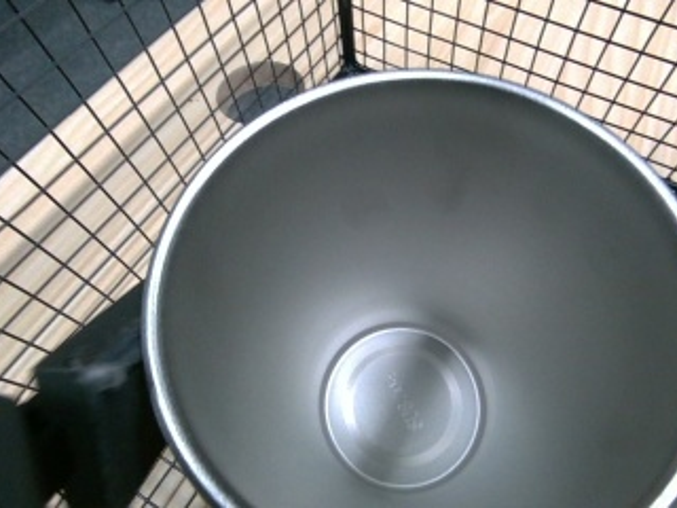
The camera sees the surface at (x=153, y=352) at a depth of 6.2 centimetres.
The camera sees the surface at (x=432, y=147) at a depth of 9.2 centimetres.
The camera sees the surface at (x=487, y=134) at a depth of 8.5 centimetres.
The camera sees the surface at (x=174, y=51) at a depth of 28.8 centimetres.
The camera sees the surface at (x=34, y=278) at a depth of 21.7 centimetres.
The camera sees the surface at (x=652, y=193) at a depth of 6.4 centimetres.
